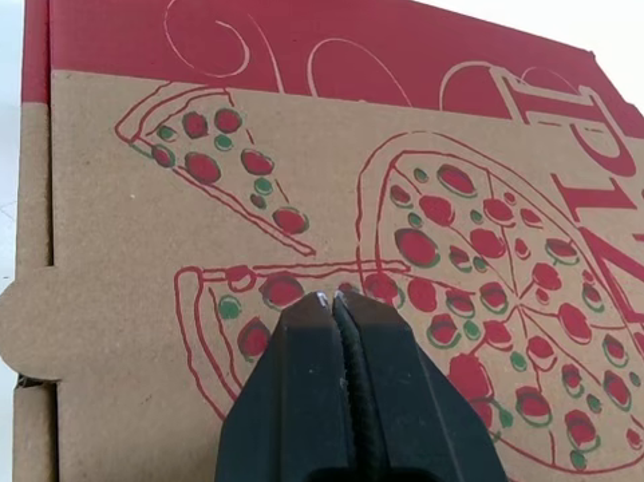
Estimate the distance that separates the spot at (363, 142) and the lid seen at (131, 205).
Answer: 6.2 cm.
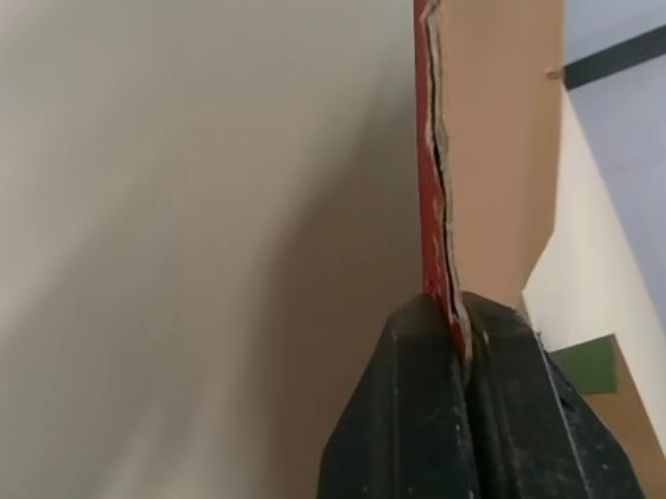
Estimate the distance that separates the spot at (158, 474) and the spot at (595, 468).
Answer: 9.7 cm.
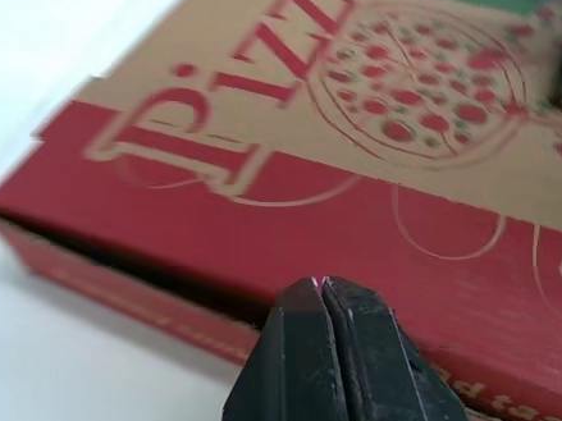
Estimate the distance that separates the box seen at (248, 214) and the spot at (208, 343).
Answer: 4.9 cm.
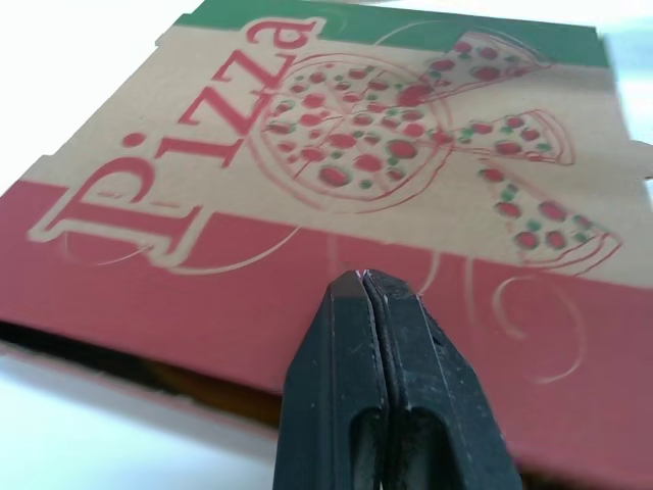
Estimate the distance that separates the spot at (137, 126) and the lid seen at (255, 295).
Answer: 9.5 cm.
